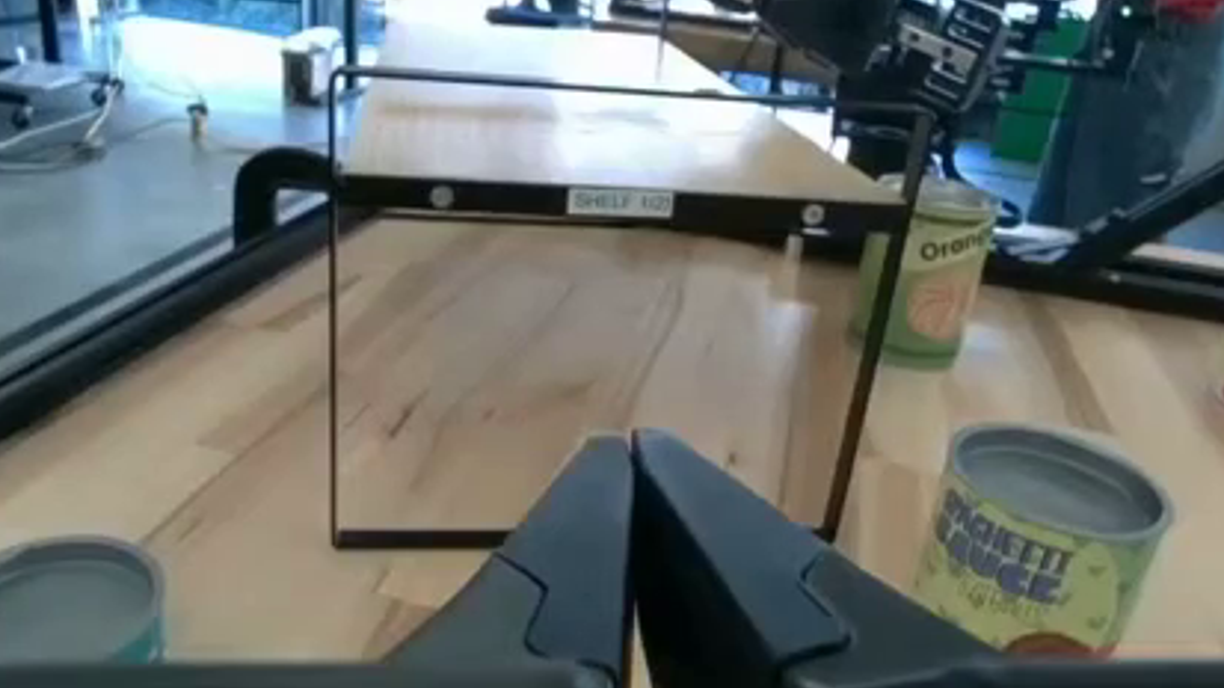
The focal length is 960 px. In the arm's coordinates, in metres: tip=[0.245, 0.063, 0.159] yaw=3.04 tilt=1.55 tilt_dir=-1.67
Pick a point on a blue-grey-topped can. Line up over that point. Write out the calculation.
Blue-grey-topped can: at (57, 603)
Going straight down, the gripper lands: below the picture
Error right in the picture: about -0.143 m
Error up in the picture: about 0.142 m
Picture right, in the arm's axes = (cos(yaw), sin(yaw)) = (cos(3.04), sin(3.04)) = (-0.995, 0.101)
Picture up, in the arm's axes = (-sin(yaw), cos(yaw)) = (-0.101, -0.995)
Move = error right * picture right + error up * picture up = -0.143 * (-0.995, 0.101) + 0.142 * (-0.101, -0.995) = (0.128, -0.156) m
New position = tip + move = (0.245, 0.063) + (0.128, -0.156) = (0.373, -0.093) m
Distance to move = sqrt(0.128^2 + (-0.156)^2) = 0.202 m
Lined up to begin with (within 0.02 m)? 0.202 >= 0.02, so no
